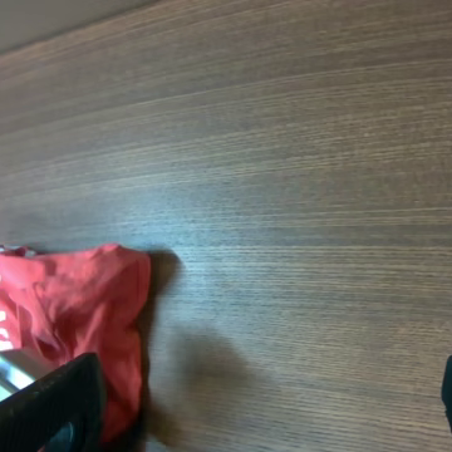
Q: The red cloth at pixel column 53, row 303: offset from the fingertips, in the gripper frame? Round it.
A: left 17 cm / down 11 cm / forward 18 cm
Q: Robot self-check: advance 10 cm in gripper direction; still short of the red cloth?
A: yes
